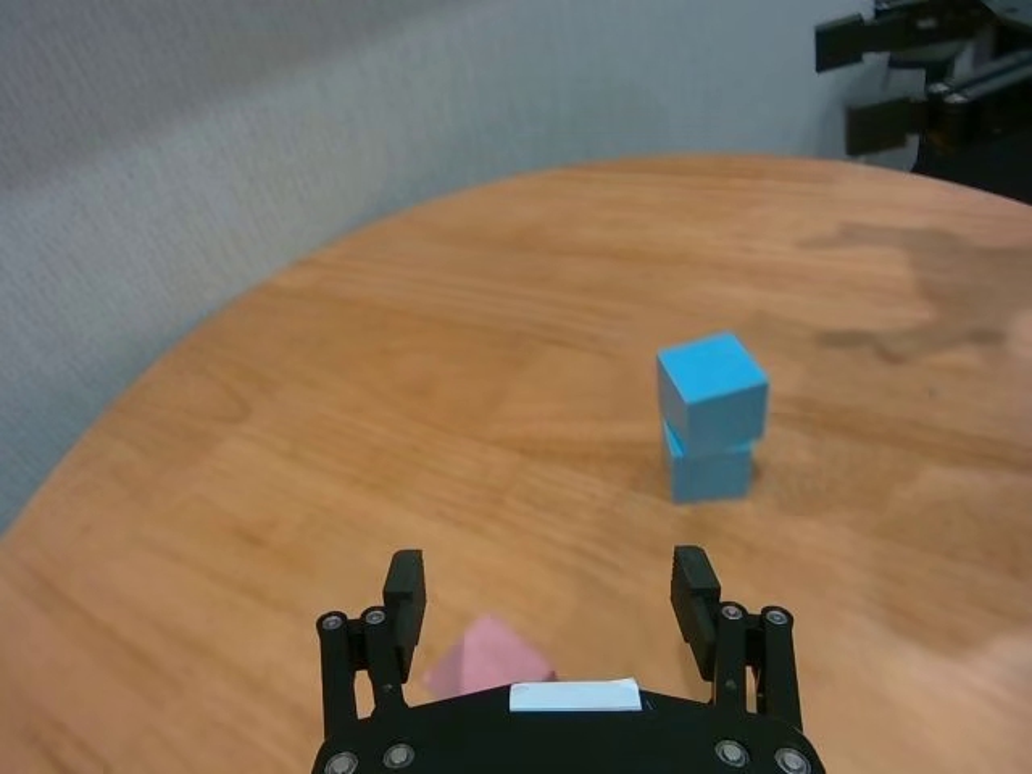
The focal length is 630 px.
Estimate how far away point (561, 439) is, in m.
0.296
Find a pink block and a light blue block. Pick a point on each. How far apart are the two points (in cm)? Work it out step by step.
Pink block: at (492, 657), depth ~ 19.5 cm
Light blue block: at (711, 379), depth ~ 22.2 cm
Difference across the image ~ 11.5 cm
Depth difference = 22.2 - 19.5 = 2.7 cm
Total distance = sqrt(difference across the image**2 + depth difference**2) = sqrt(11.5**2 + 2.7**2) = 11.8 cm
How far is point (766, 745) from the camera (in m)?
0.096
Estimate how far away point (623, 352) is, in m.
0.331
